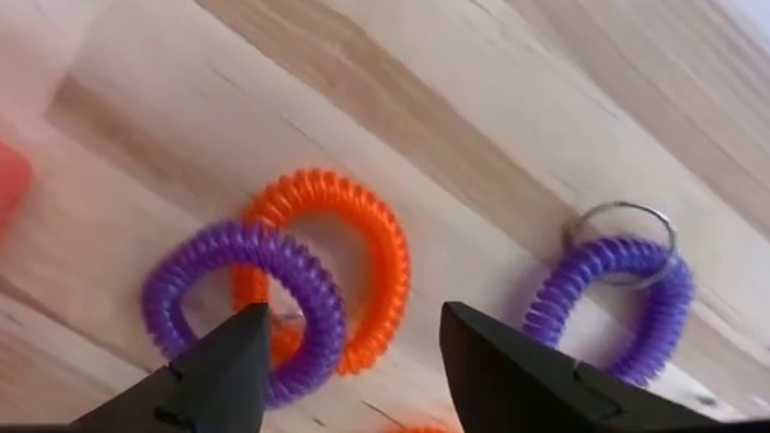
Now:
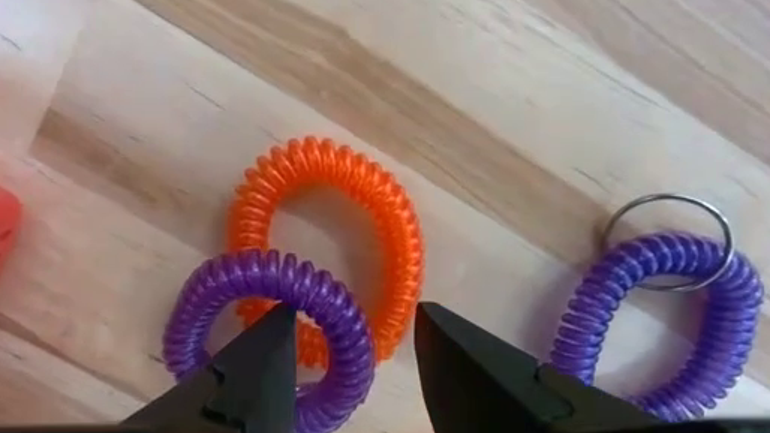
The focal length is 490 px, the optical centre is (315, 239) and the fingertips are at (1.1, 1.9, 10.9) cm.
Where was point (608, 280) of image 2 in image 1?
[573, 274]
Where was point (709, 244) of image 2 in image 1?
[657, 248]
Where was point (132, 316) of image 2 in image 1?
[132, 284]
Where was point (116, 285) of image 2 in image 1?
[120, 254]
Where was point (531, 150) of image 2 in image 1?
[517, 155]
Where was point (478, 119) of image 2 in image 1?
[475, 123]
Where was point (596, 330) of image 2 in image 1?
[559, 317]
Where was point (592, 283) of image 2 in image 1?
[559, 276]
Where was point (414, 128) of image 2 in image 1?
[417, 126]
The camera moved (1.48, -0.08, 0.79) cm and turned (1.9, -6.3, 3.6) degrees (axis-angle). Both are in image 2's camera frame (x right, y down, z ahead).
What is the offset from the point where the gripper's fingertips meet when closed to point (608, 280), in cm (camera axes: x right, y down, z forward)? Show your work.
In image 1: (573, 274)
Lens distortion: small
Corrected for the turn = (573, 274) rotated by (-1.9, 6.3, -3.6) degrees = (650, 274)
Disparity in x = 650 - 608 = 42 px
Pixels from centre = 650 - 315 = 335 px
Depth = (focal length * move right - pixels from centre * move ahead) / disparity = (490 * 1.48 - 335 * 0.79) / 42 = (725.2 - 264.65) / 42 = 460.55 / 42 = 11.0 cm
Right of the camera = (x - centre x) * depth / focal length = (608 - 315) * 11.0 / 490 = 6.6 cm
Down from the camera = (y - centre y) * depth / focal length = (280 - 239) * 11.0 / 490 = 0.9 cm
Offset = (right, down, depth) - fingertips = (6.6, 0.9, 11.0) - (1.1, 1.9, 10.9) = (5.5, -1.0, 0.1) cm
Is that point where the fingertips would close? no
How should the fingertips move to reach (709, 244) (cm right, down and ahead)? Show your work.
In image 1: (657, 248)
Lens distortion: small
Corrected for the turn = (657, 248) rotated by (-1.9, 6.3, -3.6) degrees = (745, 241)
Disparity in x = 745 - 709 = 36 px
Pixels from centre = 745 - 315 = 430 px
Depth = (focal length * move right - pixels from centre * move ahead) / disparity = (490 * 1.48 - 430 * 0.79) / 36 = (725.2 - 339.7) / 36 = 385.5 / 36 = 10.7 cm
Right of the camera = (x - centre x) * depth / focal length = (709 - 315) * 10.7 / 490 = 8.6 cm
Down from the camera = (y - centre y) * depth / focal length = (244 - 239) * 10.7 / 490 = 0.1 cm
Offset = (right, down, depth) - fingertips = (8.6, 0.1, 10.7) - (1.1, 1.9, 10.9) = (7.5, -1.8, -0.2) cm
Is that point where the fingertips would close? no
